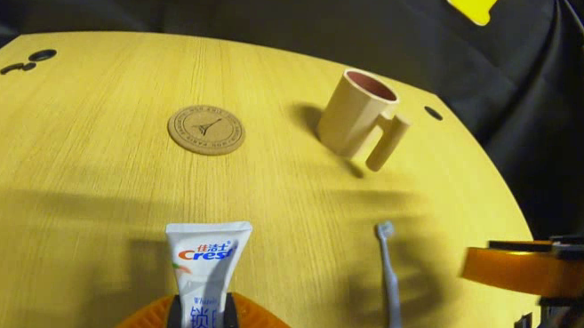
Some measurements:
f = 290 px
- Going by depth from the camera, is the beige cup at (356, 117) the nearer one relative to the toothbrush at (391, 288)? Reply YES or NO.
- NO
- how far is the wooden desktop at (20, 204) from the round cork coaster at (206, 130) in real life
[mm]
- ~218 mm
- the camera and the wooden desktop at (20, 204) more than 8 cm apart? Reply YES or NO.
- YES
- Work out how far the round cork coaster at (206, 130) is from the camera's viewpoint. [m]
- ~0.311 m
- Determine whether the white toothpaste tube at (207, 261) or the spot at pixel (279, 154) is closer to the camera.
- the white toothpaste tube at (207, 261)
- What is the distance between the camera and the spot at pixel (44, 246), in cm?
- ~14.7 cm
